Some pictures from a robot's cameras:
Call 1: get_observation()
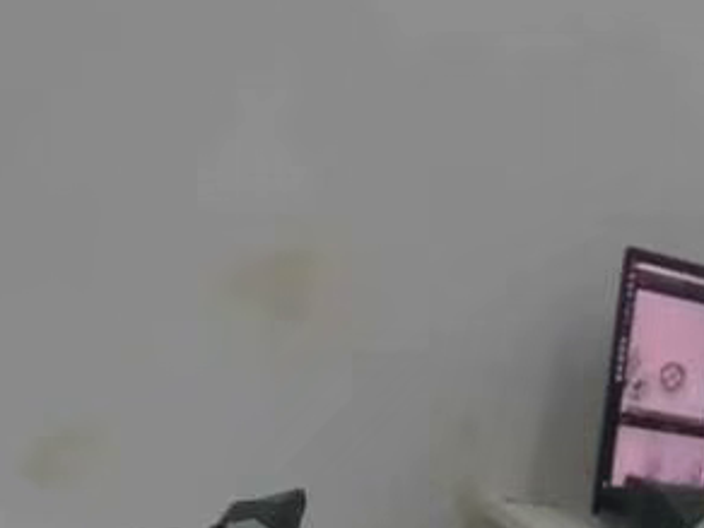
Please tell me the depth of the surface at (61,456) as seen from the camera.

27.2 inches

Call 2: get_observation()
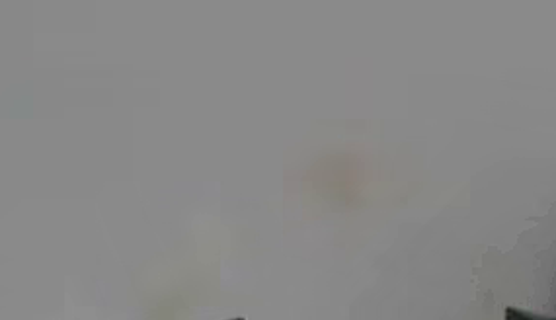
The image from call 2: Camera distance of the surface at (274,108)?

28.5 inches

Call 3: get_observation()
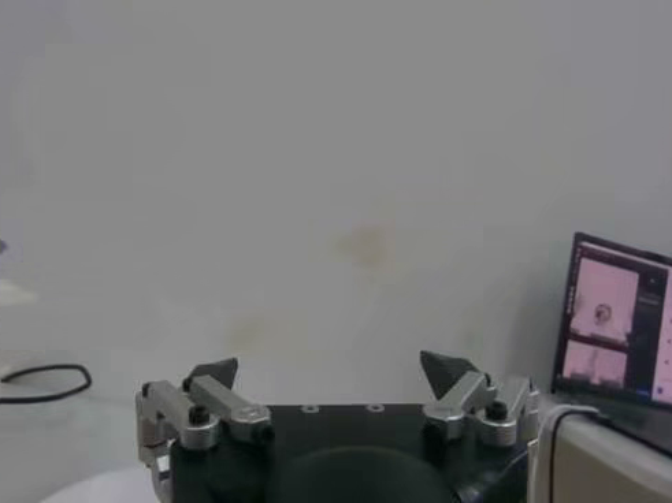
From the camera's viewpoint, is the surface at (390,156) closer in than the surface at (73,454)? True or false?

False

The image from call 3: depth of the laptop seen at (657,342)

29.0 inches

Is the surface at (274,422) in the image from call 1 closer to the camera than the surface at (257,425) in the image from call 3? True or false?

False

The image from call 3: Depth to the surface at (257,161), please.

27.7 inches

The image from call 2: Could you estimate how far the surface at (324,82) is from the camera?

28.7 inches

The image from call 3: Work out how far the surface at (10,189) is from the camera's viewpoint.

25.7 inches

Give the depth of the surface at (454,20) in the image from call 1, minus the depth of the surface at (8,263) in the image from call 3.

5.4 inches

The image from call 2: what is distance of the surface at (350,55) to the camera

28.8 inches

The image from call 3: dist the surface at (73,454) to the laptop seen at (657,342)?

33.5 inches

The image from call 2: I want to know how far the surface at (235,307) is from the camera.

28.1 inches

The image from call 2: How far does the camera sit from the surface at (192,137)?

28.2 inches

